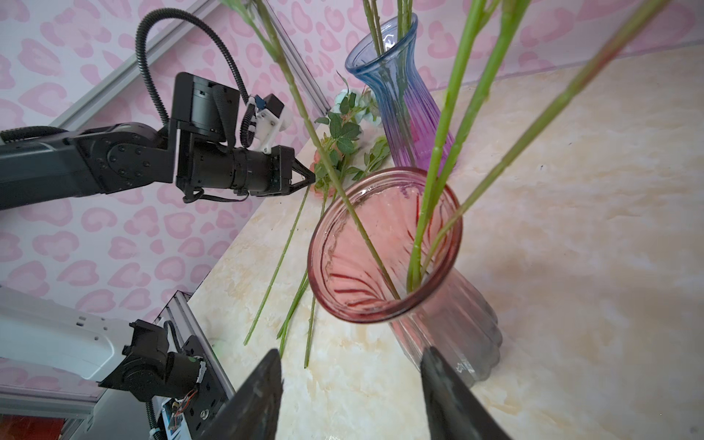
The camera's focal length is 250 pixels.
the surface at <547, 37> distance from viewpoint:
432 mm
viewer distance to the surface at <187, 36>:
616 mm
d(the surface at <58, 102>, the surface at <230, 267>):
461 mm
